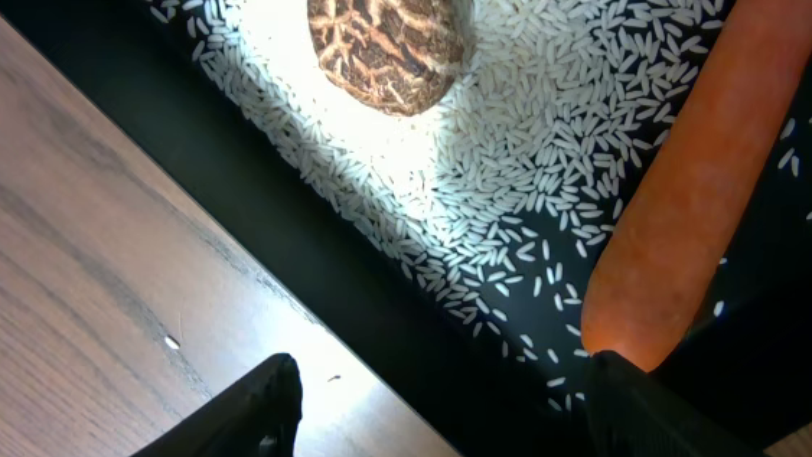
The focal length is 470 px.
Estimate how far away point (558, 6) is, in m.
0.136
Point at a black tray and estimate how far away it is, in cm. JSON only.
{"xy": [801, 346], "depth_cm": 13.6}
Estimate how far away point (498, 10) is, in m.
0.137
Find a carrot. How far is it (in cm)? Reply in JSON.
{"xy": [675, 227], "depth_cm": 12.6}
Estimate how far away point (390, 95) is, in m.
0.129
